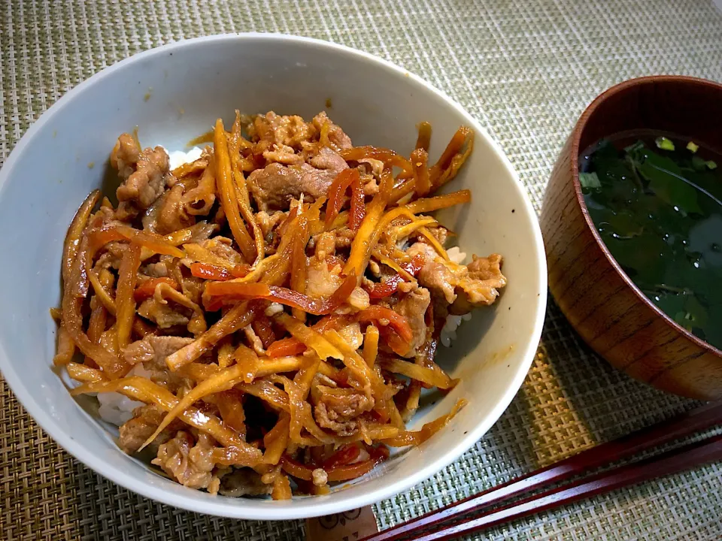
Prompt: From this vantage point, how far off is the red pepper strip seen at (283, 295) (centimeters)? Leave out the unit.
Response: 19.8

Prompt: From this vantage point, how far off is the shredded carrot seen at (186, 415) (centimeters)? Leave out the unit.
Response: 19.0

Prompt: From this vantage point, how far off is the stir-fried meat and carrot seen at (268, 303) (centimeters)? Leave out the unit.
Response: 20.2

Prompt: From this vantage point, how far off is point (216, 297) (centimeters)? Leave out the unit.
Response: 19.8

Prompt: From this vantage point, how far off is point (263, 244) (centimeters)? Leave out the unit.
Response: 21.3

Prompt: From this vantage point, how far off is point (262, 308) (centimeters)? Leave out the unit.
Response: 20.2

